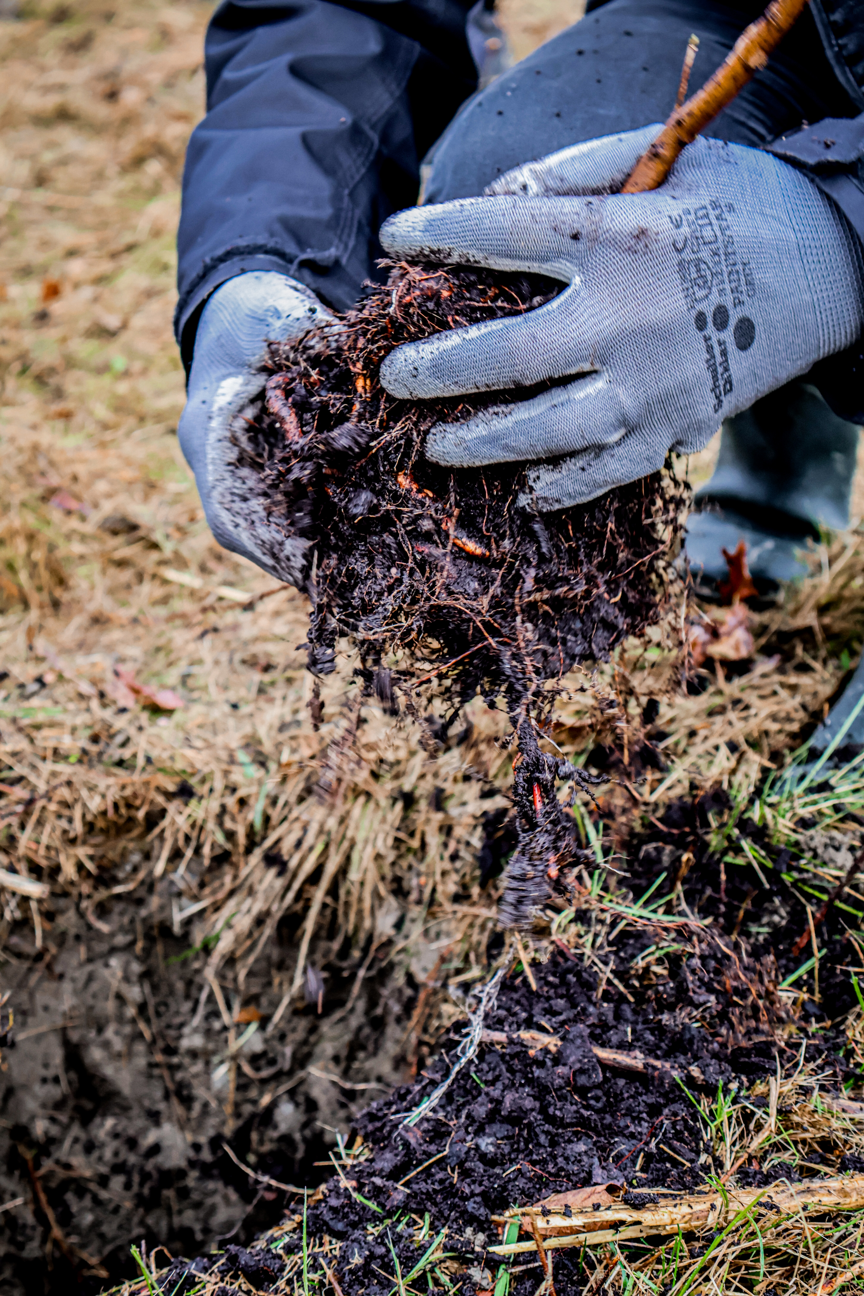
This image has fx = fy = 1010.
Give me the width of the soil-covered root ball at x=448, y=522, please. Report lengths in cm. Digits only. 17.9
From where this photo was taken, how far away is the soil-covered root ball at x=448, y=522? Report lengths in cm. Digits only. 44.7
